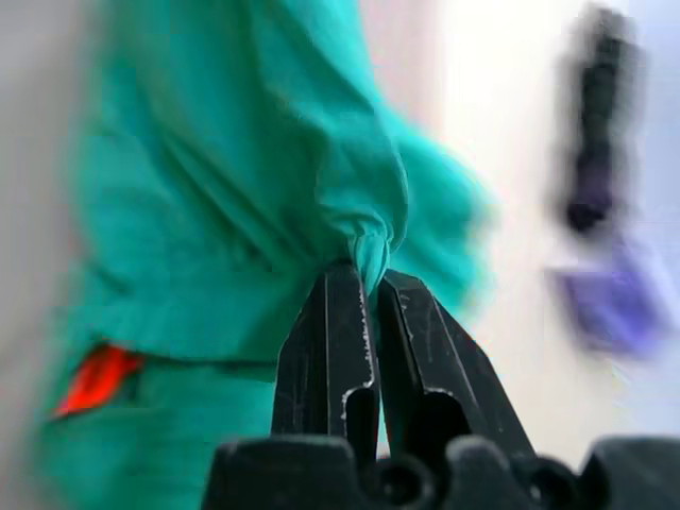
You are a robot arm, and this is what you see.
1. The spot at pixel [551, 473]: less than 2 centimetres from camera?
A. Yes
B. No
B. No
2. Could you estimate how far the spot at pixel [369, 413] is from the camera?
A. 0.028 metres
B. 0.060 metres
B. 0.060 metres
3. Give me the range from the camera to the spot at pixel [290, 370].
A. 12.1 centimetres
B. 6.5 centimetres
B. 6.5 centimetres
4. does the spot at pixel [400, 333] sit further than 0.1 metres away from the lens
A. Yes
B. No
B. No
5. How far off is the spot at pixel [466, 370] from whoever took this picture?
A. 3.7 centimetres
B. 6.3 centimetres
B. 6.3 centimetres
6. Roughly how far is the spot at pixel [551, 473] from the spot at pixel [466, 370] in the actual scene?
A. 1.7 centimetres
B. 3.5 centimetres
A. 1.7 centimetres
